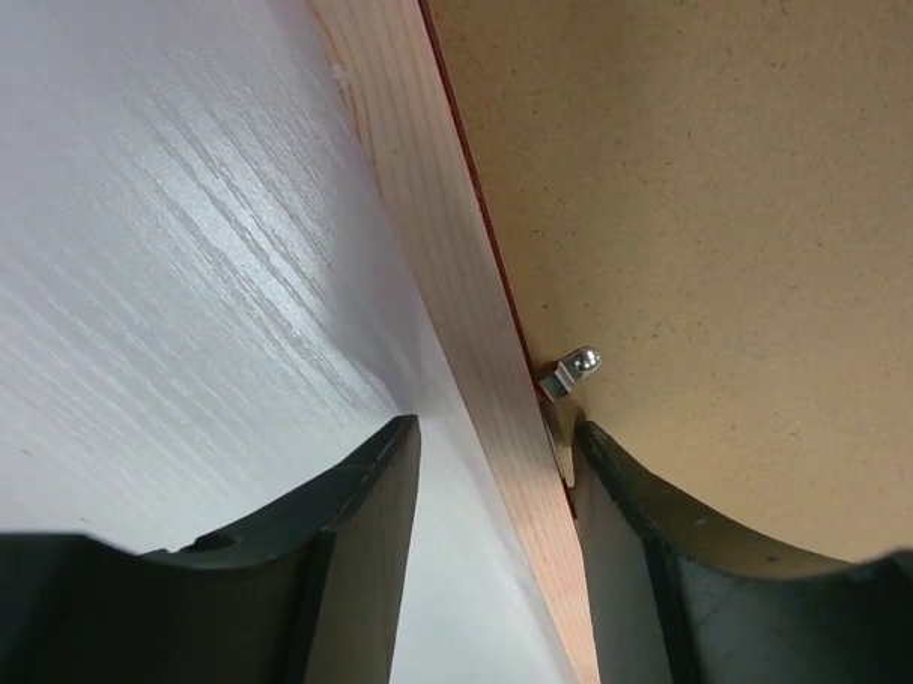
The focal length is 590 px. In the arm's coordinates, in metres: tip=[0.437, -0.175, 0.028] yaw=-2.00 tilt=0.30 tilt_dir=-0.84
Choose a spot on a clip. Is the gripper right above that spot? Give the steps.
Clip: pixel (569, 372)
Spot straight below the gripper: (492, 437)
Error right in the image ≈ 0.017 m
Error up in the image ≈ 0.023 m
Image right, in the arm's axes = (cos(yaw), sin(yaw)) = (cos(-2.00), sin(-2.00)) = (-0.416, -0.909)
Image up, in the arm's axes = (-sin(yaw), cos(yaw)) = (0.909, -0.416)
Move = error right × image right + error up × image up = 0.017 × (-0.416, -0.909) + 0.023 × (0.909, -0.416) = (0.014, -0.025) m
Goal = tip + move = (0.437, -0.175) + (0.014, -0.025) = (0.451, -0.200) m
Distance to move = √(0.014² + (-0.025)²) = 0.029 m
Lined up (within 0.02 m)? 0.029 ≥ 0.02, so no
